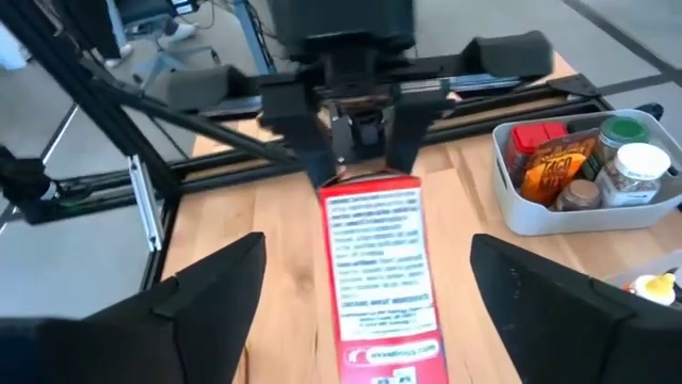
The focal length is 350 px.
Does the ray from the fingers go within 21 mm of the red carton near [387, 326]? no
